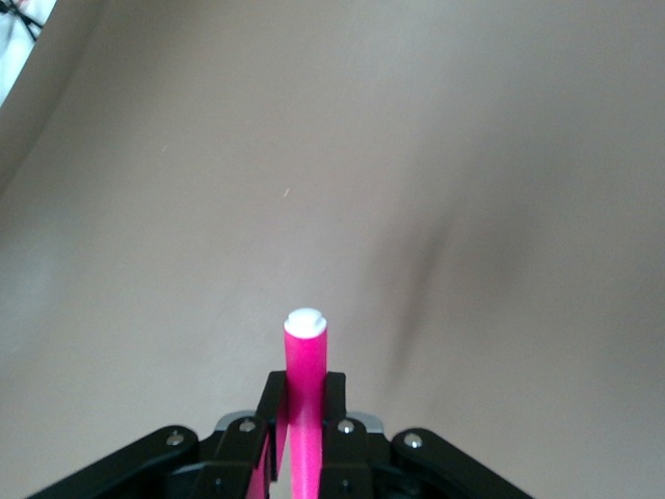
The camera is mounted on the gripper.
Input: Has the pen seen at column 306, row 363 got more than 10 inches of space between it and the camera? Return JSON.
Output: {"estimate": false}
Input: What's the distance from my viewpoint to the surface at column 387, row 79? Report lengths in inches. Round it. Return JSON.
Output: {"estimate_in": 16}
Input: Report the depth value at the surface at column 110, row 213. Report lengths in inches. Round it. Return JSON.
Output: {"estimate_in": 16}
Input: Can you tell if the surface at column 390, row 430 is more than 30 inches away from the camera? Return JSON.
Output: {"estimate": false}
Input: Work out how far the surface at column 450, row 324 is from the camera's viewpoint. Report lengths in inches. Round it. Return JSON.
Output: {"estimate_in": 15}
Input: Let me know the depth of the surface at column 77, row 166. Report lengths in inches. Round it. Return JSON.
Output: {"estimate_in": 16}
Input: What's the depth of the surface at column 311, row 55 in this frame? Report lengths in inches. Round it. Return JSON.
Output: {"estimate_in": 16}
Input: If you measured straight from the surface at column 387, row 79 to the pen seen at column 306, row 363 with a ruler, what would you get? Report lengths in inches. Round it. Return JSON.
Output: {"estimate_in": 13}
